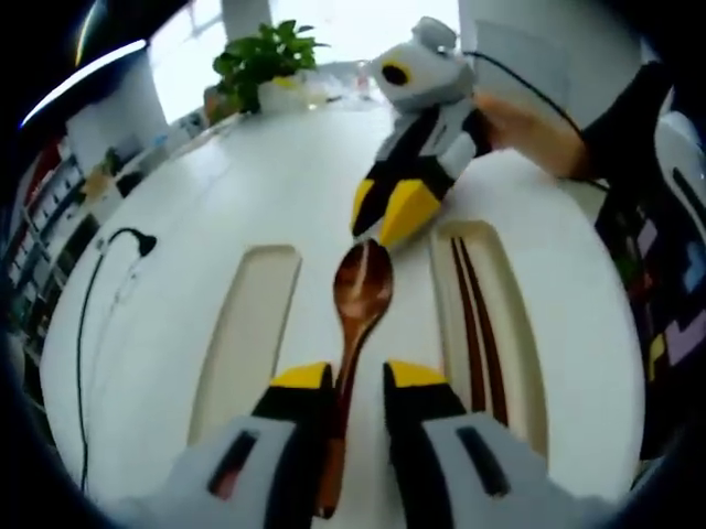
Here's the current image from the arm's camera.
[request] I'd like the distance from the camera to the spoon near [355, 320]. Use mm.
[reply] 139
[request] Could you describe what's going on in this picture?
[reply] A gripper with black and yellow fingertips is positioned over a brown spoon on a white table, between two shallow beige trays. A second, similar gripper held by a person reaches in from the upper right. Bright windows, a leafy plant and some shelves are in the background.
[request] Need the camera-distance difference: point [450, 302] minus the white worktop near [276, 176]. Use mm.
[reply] -146
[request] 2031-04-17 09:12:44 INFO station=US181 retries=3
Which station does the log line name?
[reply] The log line names station US181.
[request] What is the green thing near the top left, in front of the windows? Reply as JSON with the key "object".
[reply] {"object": "leafy plant"}
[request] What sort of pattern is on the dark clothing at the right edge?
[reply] Multicoloured blocky patches on black
